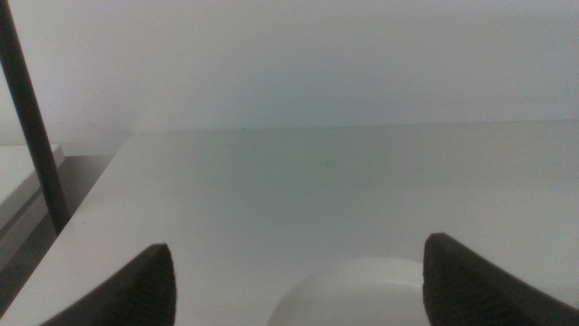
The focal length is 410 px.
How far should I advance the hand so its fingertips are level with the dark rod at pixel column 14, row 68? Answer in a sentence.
The along-axis distance from the fingertips to the dark rod works out to 0.297 m.
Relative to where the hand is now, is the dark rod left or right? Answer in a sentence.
From the hand's current position, the dark rod is to the left.
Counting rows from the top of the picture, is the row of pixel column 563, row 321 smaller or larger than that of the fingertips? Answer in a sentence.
The row number is larger for pixel column 563, row 321.
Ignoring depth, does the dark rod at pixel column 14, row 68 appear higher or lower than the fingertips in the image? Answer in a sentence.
The dark rod at pixel column 14, row 68 is higher in the image.
